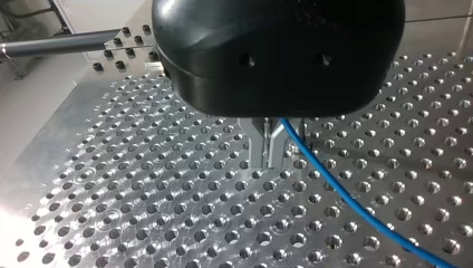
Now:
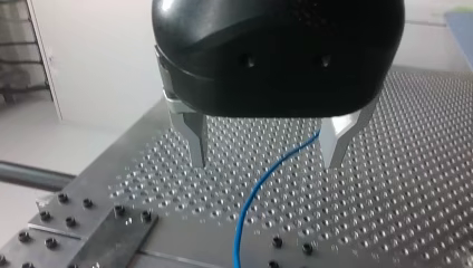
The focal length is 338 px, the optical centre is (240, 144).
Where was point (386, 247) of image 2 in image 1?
out of view
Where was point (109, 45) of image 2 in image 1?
out of view
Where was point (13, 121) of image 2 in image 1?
[47, 71]
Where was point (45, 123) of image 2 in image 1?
[75, 65]
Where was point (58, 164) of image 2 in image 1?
hidden
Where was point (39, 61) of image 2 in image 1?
[51, 7]
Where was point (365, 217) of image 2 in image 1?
out of view
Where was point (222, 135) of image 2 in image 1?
out of view
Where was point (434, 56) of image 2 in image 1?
out of view
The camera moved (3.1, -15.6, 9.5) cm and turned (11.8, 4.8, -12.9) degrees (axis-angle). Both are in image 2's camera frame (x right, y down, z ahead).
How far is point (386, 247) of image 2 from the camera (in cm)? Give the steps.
In image 1: out of view, so can't triangulate
Depth by eye ≈ 35.1 cm
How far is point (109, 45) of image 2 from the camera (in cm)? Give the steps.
In image 1: out of view, so can't triangulate
Depth by eye ≈ 154.9 cm
